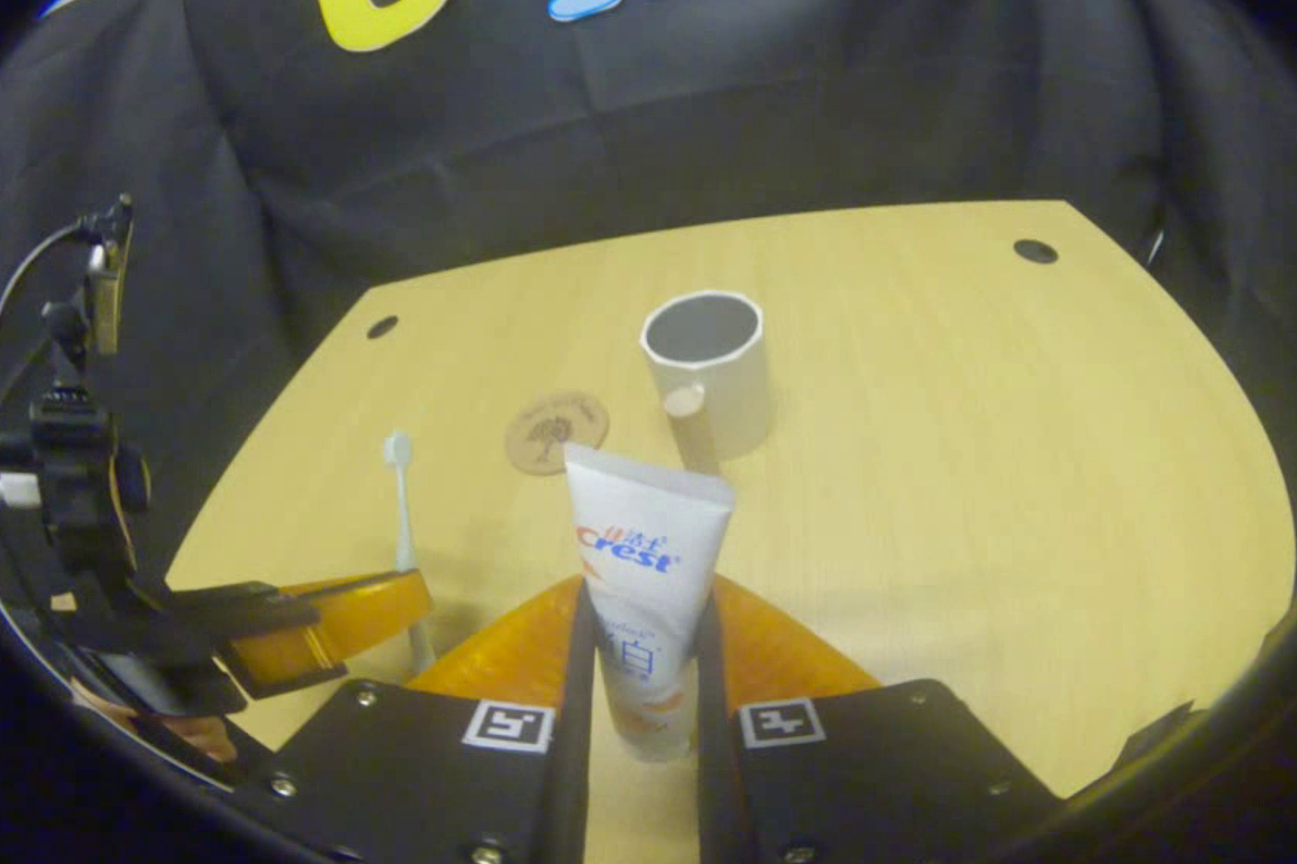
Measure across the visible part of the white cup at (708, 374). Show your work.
True span ≈ 6.3 cm
Edge pixels: (655, 379), (765, 370)
Span in pixels = sqrt((765 - 655)^2 + (379 - 370)^2) = 110 px
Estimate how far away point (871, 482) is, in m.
0.28
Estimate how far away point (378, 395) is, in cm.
50.5
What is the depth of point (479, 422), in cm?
42.8
